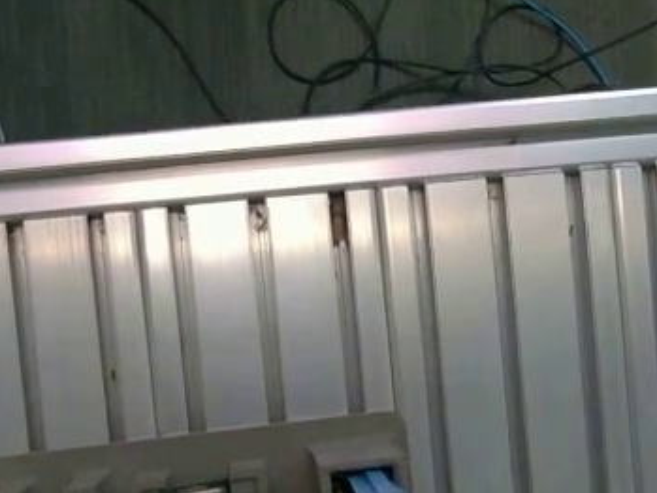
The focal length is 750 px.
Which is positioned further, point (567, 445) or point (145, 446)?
point (567, 445)

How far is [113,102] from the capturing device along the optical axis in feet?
3.981

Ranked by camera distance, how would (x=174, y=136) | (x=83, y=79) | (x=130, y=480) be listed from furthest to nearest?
(x=83, y=79), (x=174, y=136), (x=130, y=480)

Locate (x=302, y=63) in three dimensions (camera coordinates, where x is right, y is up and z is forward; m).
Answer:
(-0.044, 0.293, 1.247)

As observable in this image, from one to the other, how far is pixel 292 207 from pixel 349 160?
1.45 inches

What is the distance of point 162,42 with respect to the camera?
123.1 cm

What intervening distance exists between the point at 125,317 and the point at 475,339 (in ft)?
0.575

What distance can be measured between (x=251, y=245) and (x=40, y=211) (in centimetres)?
10.5

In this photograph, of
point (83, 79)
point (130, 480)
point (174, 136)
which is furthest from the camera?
point (83, 79)

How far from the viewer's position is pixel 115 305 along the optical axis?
0.365 metres

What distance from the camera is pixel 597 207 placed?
38.9cm

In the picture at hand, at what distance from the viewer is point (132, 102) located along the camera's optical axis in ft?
3.990

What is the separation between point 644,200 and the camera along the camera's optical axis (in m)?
0.394

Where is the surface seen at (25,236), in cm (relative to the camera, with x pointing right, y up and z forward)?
(-15.0, 0.5, 36.5)

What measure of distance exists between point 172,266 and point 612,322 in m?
0.224

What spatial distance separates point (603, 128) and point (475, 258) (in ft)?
0.309

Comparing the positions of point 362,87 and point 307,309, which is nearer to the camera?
point 307,309

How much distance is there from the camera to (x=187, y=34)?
1.236 m

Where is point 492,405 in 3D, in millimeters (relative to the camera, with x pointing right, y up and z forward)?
(83, -81, 375)

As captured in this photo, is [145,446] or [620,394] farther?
[620,394]

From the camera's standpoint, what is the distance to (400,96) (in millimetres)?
1256

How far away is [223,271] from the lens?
37.0cm

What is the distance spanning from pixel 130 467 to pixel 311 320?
0.114 metres
